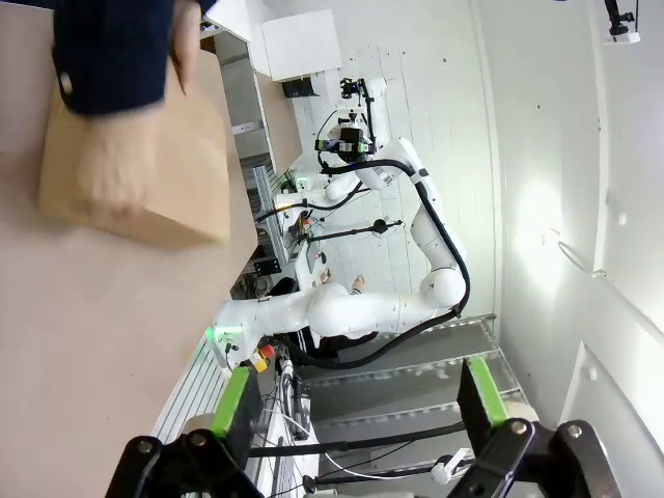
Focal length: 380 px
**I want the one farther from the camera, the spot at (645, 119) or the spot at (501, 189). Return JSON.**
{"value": "spot at (501, 189)"}

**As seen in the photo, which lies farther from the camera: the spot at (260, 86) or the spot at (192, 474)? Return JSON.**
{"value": "spot at (260, 86)"}

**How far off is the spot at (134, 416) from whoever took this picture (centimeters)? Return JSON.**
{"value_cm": 43.1}

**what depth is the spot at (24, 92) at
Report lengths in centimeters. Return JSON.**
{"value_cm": 28.9}

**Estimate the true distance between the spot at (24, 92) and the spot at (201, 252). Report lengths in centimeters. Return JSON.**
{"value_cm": 49.6}

